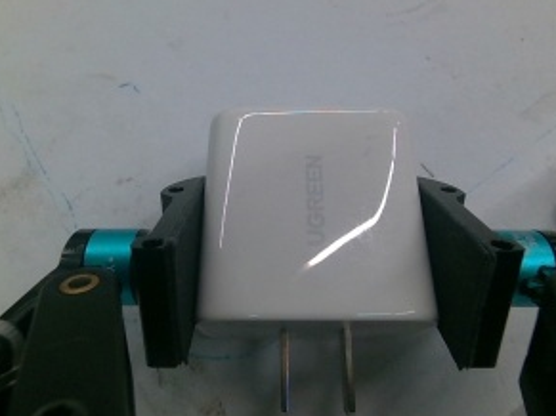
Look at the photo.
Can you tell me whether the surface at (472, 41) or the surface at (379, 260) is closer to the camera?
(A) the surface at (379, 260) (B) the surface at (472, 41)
A
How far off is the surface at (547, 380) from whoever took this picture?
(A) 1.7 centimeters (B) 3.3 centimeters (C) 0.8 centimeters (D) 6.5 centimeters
D
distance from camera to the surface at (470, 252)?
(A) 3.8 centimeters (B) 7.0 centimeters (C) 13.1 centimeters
B
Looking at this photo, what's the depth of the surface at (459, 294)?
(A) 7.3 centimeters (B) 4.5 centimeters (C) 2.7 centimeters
A
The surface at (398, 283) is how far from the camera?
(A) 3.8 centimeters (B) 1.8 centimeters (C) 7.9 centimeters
C
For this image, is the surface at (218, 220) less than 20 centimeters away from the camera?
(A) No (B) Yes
B
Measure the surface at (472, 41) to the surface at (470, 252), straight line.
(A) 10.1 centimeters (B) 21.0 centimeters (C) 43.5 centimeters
A
